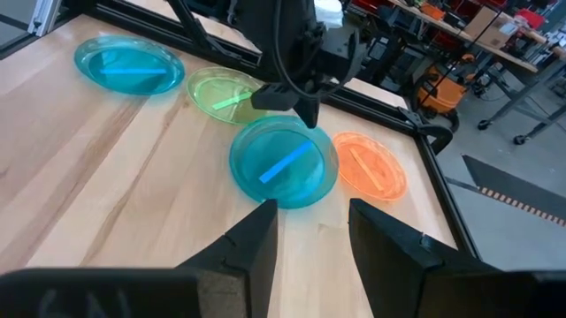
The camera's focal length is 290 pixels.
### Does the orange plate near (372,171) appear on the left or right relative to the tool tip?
right

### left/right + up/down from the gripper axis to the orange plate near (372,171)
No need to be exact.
0.15 m right, 0.14 m down

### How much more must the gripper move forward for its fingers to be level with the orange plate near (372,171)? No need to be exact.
0.38 m

